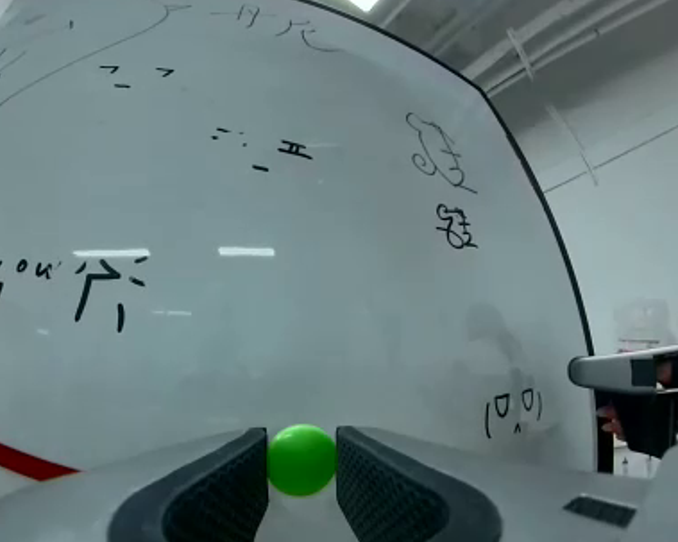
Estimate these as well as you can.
<question>Identify the one closer to the camera: the spot at (324, 408) or the small round green magnet at (301, 458).</question>
<answer>small round green magnet at (301, 458)</answer>
<question>please estimate depth for the spot at (249, 528)
Give it in cm. Digits only.</question>
<answer>7.5</answer>
<question>which one is more distant the spot at (451, 86) or the spot at (256, 211)</question>
<answer>spot at (451, 86)</answer>
<question>Along the viewing direction, how far away is the spot at (181, 136) (cm)? Digits only.</question>
<answer>14.3</answer>
